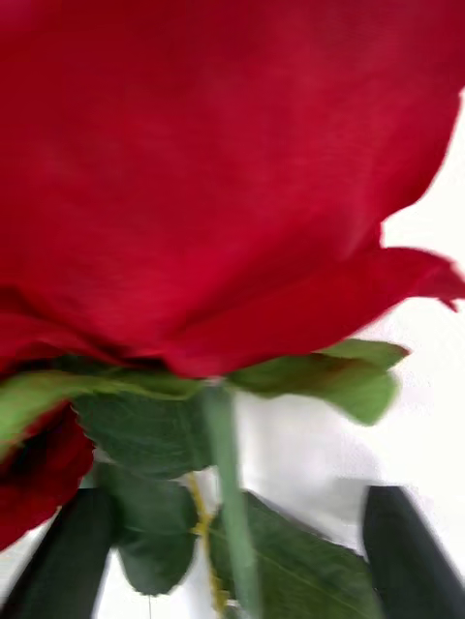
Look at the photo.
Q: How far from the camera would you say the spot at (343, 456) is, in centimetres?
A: 11 centimetres
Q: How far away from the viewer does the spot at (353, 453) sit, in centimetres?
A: 11 centimetres
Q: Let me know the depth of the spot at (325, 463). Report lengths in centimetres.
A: 11 centimetres
